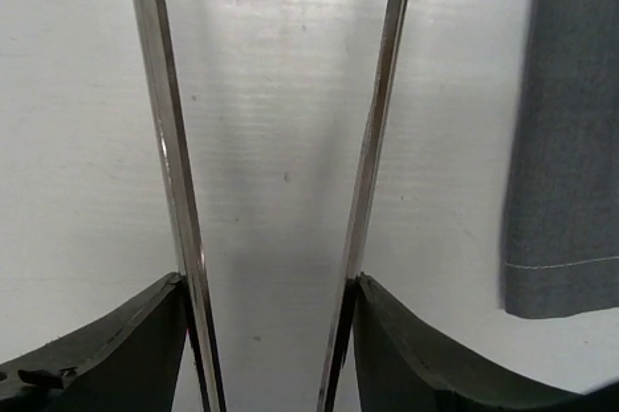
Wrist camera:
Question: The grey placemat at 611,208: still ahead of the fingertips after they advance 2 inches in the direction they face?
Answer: No

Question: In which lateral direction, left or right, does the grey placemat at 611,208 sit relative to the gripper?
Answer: Right

